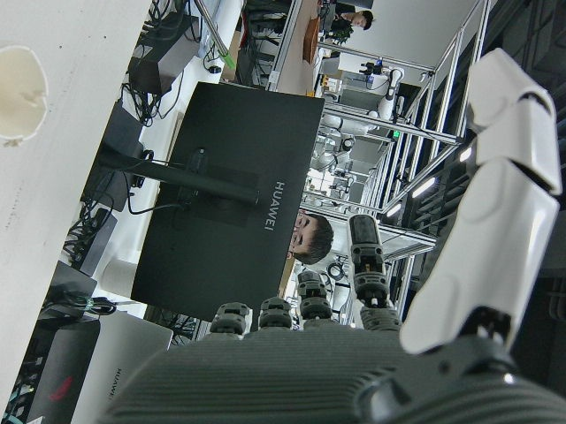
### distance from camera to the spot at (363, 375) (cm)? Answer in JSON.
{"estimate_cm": 9.2}

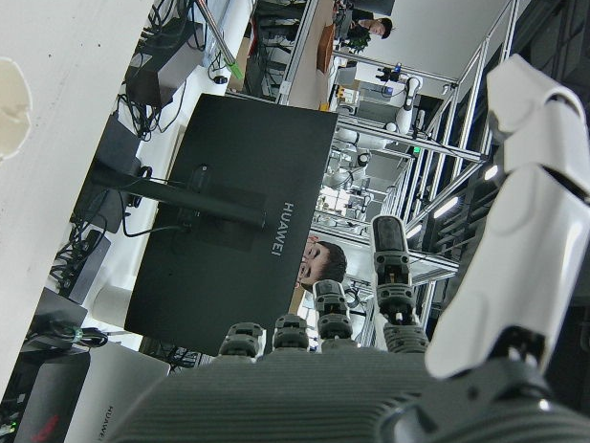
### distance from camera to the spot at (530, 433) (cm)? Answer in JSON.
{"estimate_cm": 7.4}

